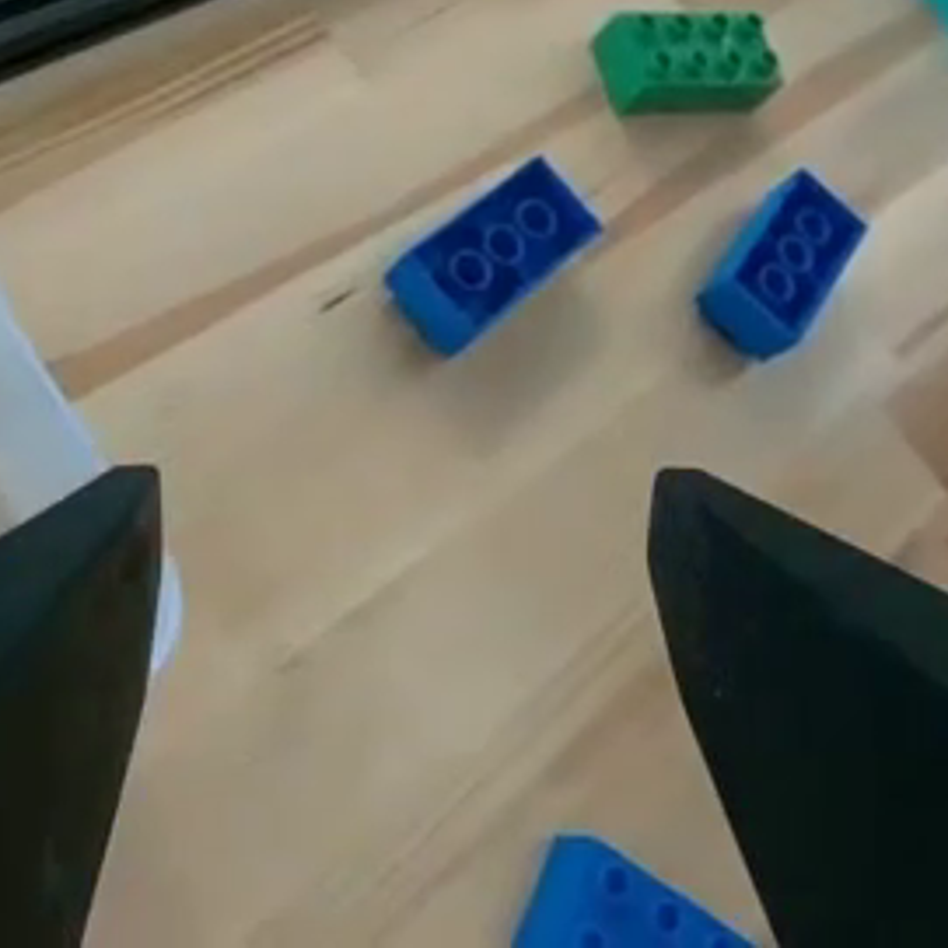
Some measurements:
Q: From the viewpoint of someone facing the lens, which side is the blue block @ (474,267) on when compared to the green block @ (683,61), left or right?
A: Right
Q: One person says the blue block @ (474,267) is left of the green block @ (683,61) in the camera view; another says right. Which word did the correct person use: right or left?
A: Left
Q: For someone looking through this camera's viewfinder, is the blue brick @ (760,299) on their right or left?
A: Right
